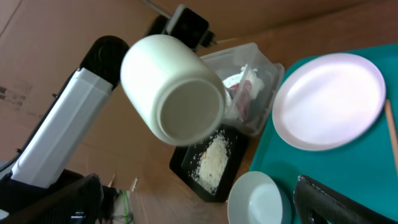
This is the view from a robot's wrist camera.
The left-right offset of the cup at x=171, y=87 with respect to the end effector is 1.5 cm left.
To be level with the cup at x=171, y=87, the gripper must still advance 4.1 cm.
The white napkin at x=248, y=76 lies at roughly 42.5 cm from the camera.
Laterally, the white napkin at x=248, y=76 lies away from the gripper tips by 10.4 cm right.
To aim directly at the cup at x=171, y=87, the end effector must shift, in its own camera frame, up.
